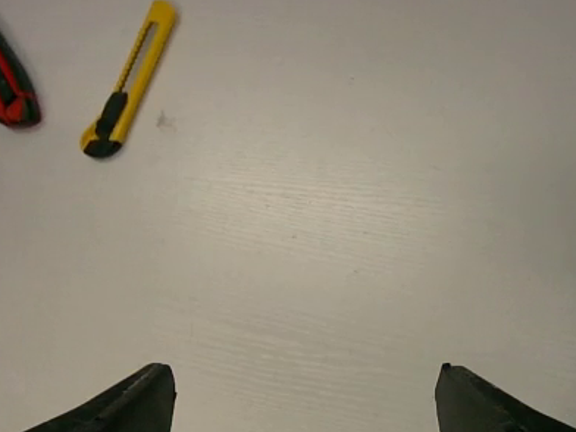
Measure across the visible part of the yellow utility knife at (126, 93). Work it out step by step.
Actual size ≈ 12.5 cm
Edge pixels: (94, 156), (173, 6)
Size in pixels = √((173 − 94)² + (156 − 6)²) = 170 px
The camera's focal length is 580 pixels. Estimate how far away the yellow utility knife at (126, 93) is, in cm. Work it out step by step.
Depth = focal length × actual size / size in pixels = 580 × 12.5 / 170 = 42.6 cm
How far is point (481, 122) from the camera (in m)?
0.355
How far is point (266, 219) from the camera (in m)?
0.392
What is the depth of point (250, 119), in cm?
40.4
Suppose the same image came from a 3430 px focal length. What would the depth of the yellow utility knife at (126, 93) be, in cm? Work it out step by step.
Depth = focal length × actual size / size in pixels = 3430 × 12.5 / 170 = 252.2 cm
